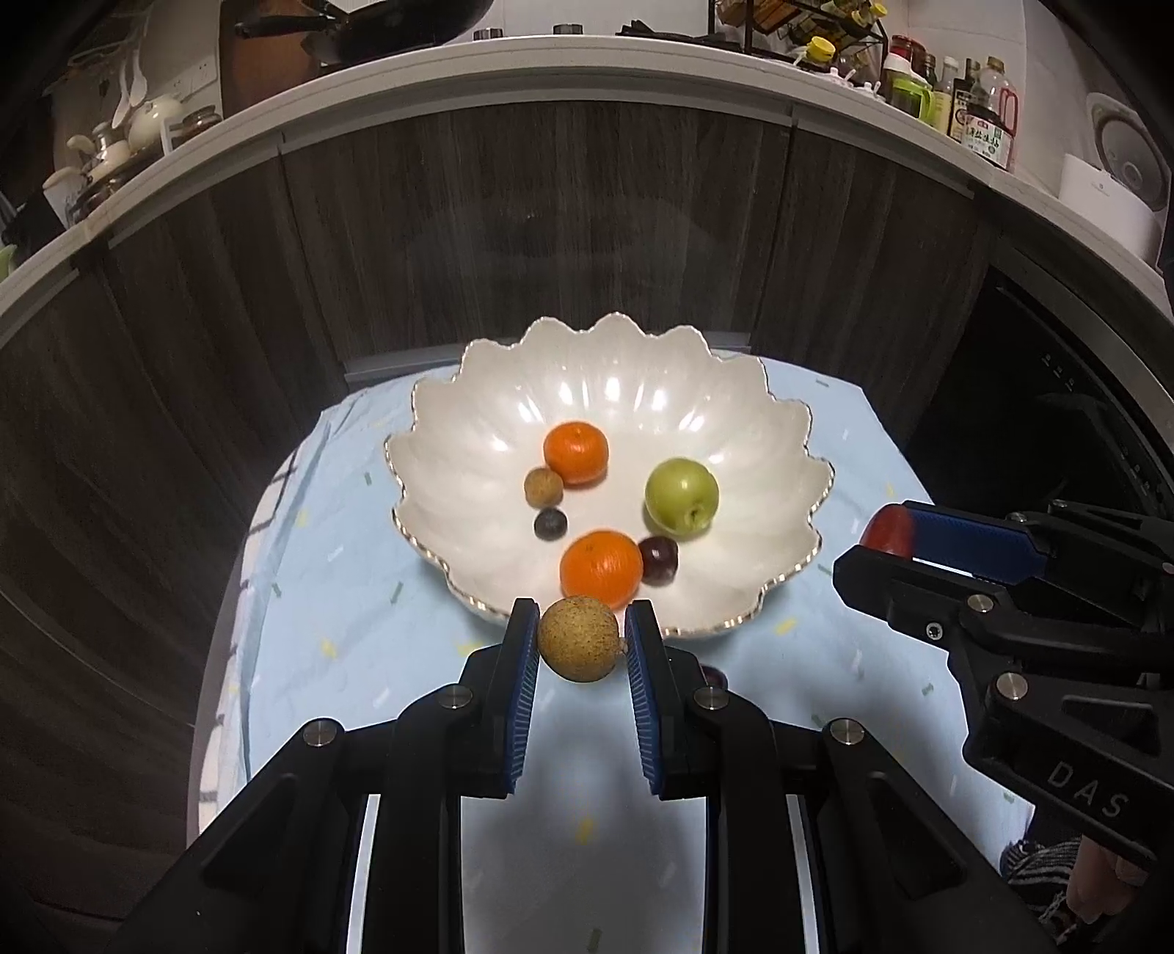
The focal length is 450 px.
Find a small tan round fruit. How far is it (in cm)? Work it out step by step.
Location: (580, 647)
Endpoints: (571, 596), (585, 682)
Span in the image = √((585 - 571)² + (682 - 596)²) = 87 px
Physical span ≈ 2.2 cm
Distance from the camera = focal length · physical span / span in the image = 450 · 2.2 / 87 = 11.4 cm
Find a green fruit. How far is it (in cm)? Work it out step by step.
Location: (679, 492)
Endpoints: (665, 530), (698, 462)
Span in the image = √((698 - 665)² + (530 - 462)²) = 76 px
Physical span ≈ 4.7 cm
Distance from the camera = focal length · physical span / span in the image = 450 · 4.7 / 76 = 27.8 cm
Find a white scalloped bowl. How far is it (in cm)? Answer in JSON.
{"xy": [662, 395], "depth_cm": 36.4}
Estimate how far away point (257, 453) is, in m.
0.636
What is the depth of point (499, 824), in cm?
18.3
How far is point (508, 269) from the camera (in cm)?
48.5
